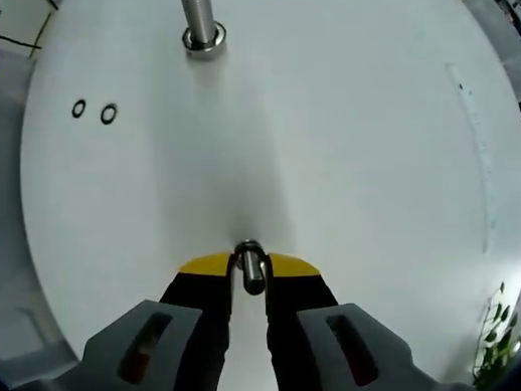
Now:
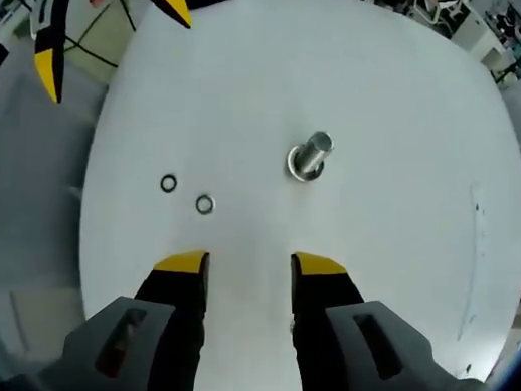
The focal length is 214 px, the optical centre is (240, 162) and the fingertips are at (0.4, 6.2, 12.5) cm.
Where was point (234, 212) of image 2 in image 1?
[138, 114]
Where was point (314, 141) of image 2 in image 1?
out of view
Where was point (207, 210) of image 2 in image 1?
[111, 118]
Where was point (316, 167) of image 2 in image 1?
[213, 36]
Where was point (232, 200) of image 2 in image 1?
[136, 103]
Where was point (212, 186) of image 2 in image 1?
[117, 96]
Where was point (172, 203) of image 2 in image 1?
[83, 125]
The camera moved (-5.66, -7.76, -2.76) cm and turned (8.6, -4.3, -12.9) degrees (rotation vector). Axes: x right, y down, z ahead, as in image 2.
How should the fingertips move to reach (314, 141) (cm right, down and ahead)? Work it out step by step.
In image 1: out of view, so can't triangulate
Depth by eye ≈ 14.5 cm
Right of the camera ≈ 5.2 cm
Down from the camera ≈ -1.5 cm
Offset = (right, down, depth) - fingertips = (5.2, -1.5, 14.5) - (0.4, 6.2, 12.5) = (4.8, -7.7, 2.0) cm
Between the fingers? no
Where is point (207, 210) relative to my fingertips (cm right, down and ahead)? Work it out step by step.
In image 1: (111, 118)
Lens distortion: too large to triangulate
Depth by eye ≈ 19.5 cm
Right of the camera = (x - centre x) · depth / focal length = (207 - 240) · 19.5 / 214 = -3.0 cm
Down from the camera = (y - centre y) · depth / focal length = (210 - 162) · 19.5 / 214 = 4.4 cm
Offset = (right, down, depth) - fingertips = (-3.0, 4.4, 19.5) - (0.4, 6.2, 12.5) = (-3.4, -1.8, 7.0) cm
Between the fingers? no
